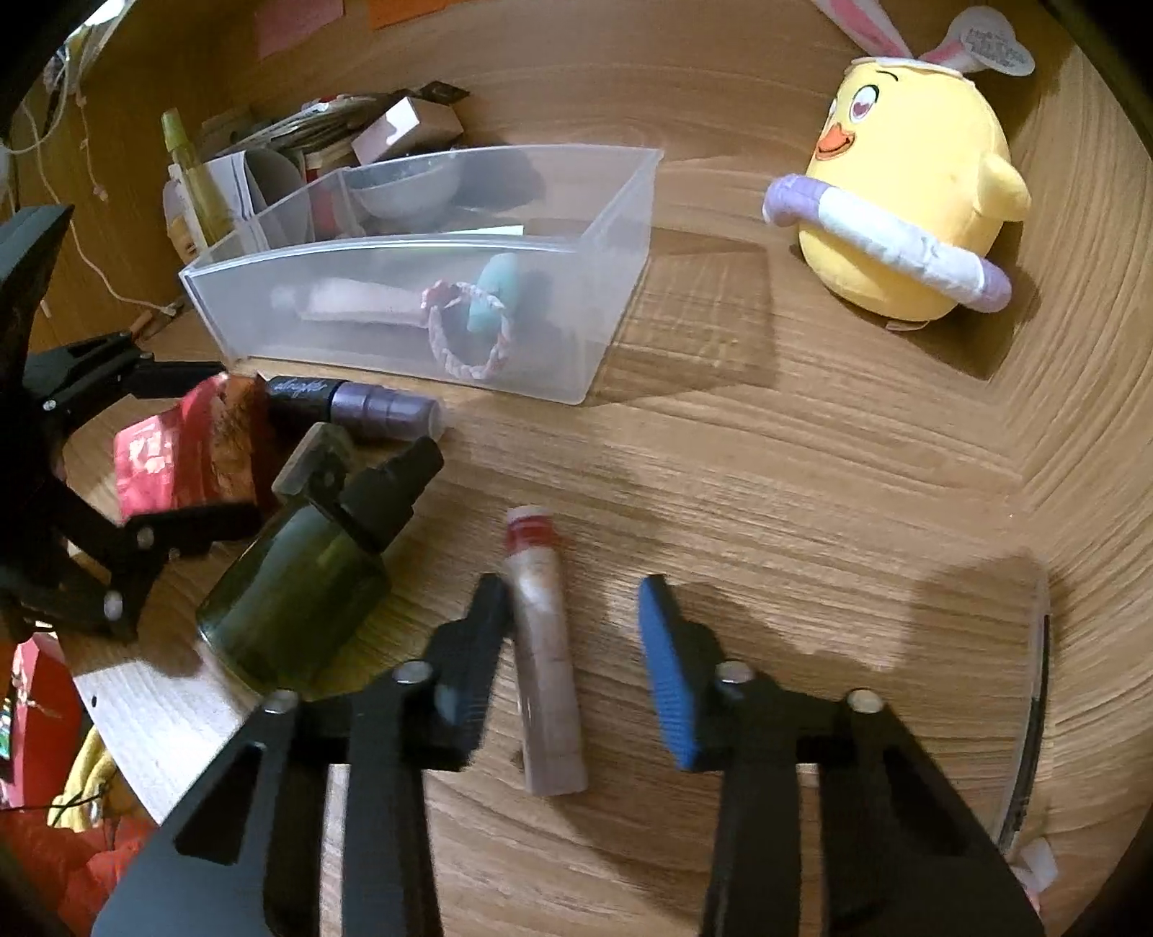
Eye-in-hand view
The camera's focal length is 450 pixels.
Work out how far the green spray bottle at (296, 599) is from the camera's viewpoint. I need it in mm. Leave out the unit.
100

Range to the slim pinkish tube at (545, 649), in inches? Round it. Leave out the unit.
4

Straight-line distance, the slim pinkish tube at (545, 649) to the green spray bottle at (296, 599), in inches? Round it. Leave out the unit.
3

